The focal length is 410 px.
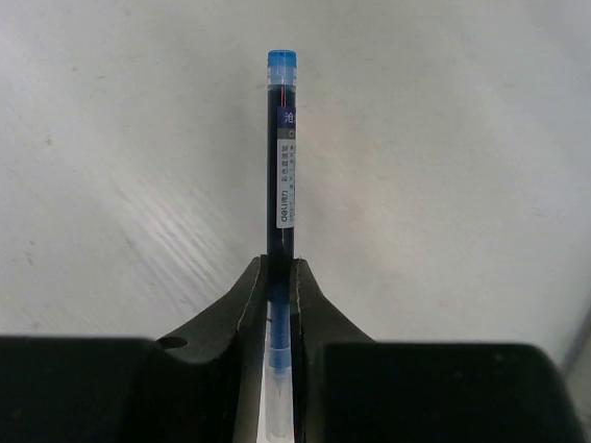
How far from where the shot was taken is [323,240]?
196mm

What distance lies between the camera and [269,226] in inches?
5.52

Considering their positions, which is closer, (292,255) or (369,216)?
(292,255)

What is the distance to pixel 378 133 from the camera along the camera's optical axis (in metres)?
0.189

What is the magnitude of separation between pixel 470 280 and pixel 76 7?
219 mm

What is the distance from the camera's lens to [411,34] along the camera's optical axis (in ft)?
0.596

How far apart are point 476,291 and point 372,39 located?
0.437 ft

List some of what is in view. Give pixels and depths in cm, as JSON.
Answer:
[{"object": "blue pen", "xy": [280, 152], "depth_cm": 13.4}]

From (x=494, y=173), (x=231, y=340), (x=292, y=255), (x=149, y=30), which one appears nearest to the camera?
(x=231, y=340)

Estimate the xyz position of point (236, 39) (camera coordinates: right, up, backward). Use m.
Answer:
(-0.026, 0.079, -0.177)

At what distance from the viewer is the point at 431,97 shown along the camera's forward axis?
18.7 centimetres

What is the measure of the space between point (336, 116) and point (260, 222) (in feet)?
0.197

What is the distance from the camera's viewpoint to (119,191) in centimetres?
18.5

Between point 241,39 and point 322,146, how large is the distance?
59 millimetres

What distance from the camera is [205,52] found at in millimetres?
177

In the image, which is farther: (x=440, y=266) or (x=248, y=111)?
(x=440, y=266)

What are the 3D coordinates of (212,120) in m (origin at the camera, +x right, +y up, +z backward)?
(-0.037, 0.045, -0.182)

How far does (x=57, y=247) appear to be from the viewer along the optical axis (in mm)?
187
